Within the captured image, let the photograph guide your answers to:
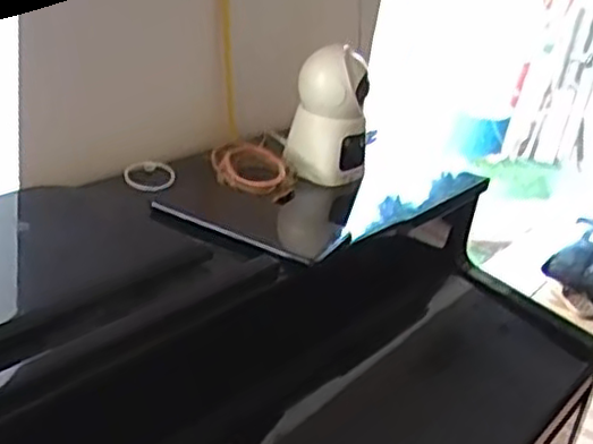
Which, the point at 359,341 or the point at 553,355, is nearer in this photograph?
the point at 553,355

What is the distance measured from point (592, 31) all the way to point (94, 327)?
207.9 centimetres

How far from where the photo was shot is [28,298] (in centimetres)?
69.9

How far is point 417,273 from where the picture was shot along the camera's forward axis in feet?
2.951

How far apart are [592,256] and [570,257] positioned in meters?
0.082

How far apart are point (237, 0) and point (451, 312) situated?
1.387ft

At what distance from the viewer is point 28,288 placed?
69.9 centimetres

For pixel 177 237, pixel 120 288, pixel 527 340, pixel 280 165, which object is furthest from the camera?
pixel 527 340

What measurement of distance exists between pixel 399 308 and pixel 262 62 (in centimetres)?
31.9

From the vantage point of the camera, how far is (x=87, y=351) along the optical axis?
1.671 feet

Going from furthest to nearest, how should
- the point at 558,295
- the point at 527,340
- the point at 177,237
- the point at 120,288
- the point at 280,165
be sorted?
the point at 558,295
the point at 527,340
the point at 280,165
the point at 177,237
the point at 120,288

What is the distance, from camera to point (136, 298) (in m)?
0.540

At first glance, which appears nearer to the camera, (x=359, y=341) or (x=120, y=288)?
(x=120, y=288)

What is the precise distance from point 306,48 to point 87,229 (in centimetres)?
33.8

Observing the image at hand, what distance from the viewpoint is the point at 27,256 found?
691 millimetres

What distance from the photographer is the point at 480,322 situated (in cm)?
88.3

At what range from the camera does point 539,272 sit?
2.480 m

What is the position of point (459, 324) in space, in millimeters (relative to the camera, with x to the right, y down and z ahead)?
(186, 117, 908)

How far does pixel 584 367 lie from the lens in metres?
0.809

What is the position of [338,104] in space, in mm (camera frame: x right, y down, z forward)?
(40, -112, 761)

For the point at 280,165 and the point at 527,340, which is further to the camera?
the point at 527,340

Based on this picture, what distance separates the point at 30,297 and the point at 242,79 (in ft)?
1.130

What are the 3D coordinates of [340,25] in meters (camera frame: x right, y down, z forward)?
(0.047, -0.210, 0.849)
